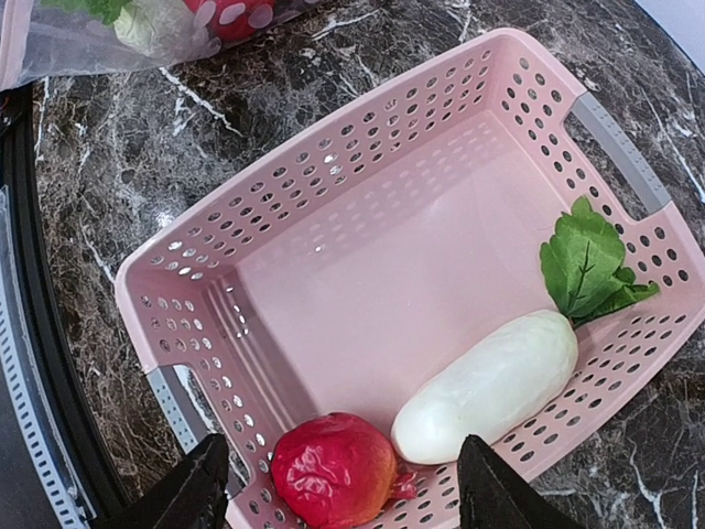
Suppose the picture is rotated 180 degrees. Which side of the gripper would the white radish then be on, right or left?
left
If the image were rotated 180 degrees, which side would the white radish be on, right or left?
left
